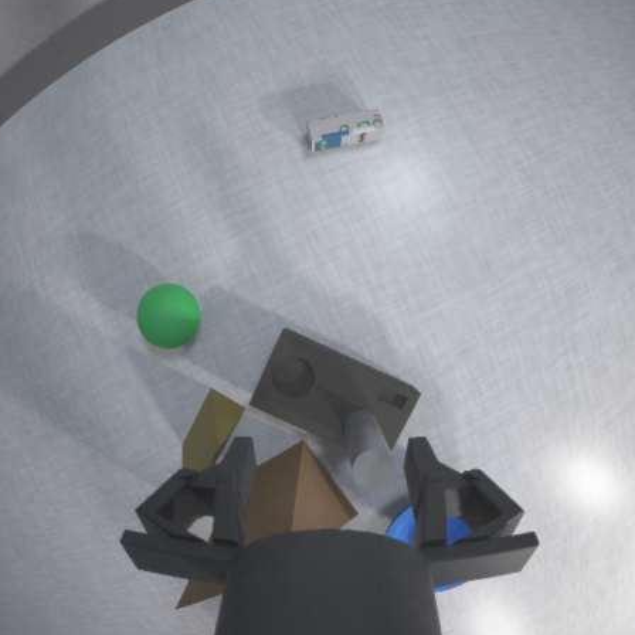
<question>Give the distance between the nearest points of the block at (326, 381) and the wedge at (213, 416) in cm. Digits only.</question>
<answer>1.1</answer>
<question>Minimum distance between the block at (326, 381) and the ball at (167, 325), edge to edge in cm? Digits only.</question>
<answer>5.1</answer>
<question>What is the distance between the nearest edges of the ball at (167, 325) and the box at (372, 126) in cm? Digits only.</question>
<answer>12.6</answer>
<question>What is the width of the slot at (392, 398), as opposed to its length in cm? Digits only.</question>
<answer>0.8</answer>
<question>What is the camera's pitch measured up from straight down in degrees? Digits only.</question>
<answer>2</answer>
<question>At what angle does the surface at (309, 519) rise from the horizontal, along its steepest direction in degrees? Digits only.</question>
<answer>90</answer>
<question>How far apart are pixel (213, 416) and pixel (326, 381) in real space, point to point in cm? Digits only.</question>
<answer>7.3</answer>
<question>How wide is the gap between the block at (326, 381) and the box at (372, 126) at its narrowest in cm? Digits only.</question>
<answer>12.4</answer>
